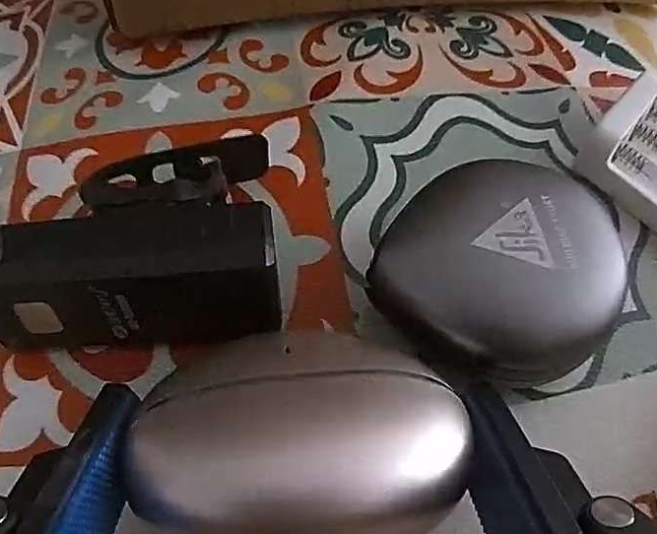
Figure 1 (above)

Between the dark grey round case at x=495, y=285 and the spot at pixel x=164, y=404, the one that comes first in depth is the spot at pixel x=164, y=404.
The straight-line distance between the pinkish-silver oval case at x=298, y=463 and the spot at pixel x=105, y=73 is 16 cm.
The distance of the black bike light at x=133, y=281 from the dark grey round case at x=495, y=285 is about 7 cm.
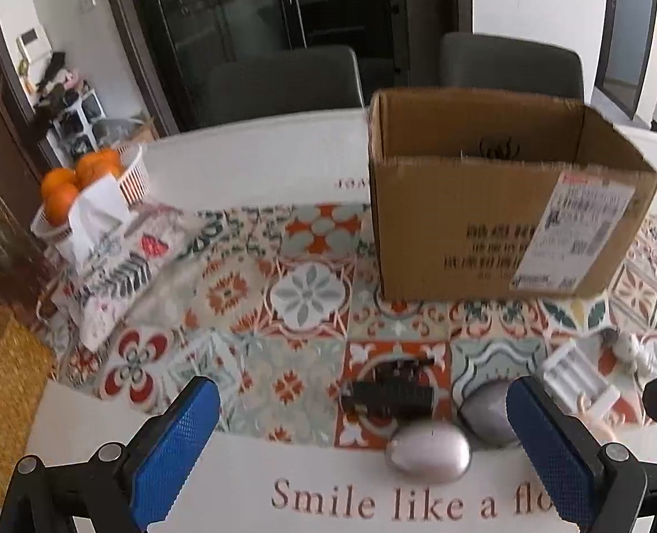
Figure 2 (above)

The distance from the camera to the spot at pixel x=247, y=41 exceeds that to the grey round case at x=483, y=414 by 116 cm.
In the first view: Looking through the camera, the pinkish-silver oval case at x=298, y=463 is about 9 cm away.
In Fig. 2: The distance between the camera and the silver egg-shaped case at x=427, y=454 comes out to 21 cm.
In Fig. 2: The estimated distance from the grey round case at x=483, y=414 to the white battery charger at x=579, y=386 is 10 cm.
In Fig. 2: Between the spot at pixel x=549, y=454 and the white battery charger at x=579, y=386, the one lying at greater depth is the white battery charger at x=579, y=386.
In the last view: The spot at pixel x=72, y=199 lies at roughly 44 cm from the camera.
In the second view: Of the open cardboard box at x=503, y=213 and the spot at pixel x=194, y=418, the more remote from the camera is the open cardboard box at x=503, y=213.
